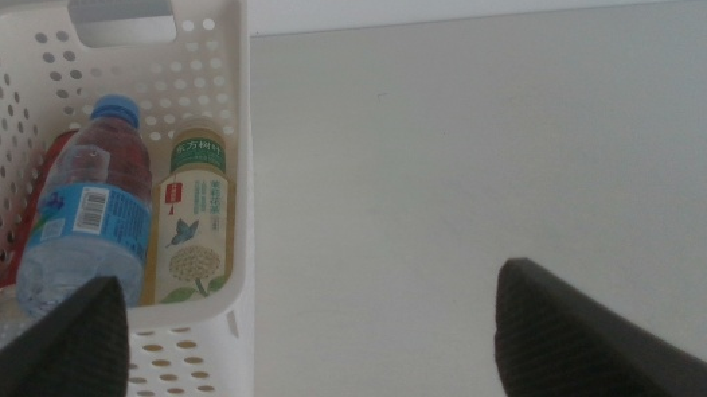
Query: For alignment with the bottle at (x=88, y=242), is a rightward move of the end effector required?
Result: no
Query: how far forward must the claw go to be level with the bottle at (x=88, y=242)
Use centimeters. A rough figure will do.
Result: Roughly 18 centimeters.
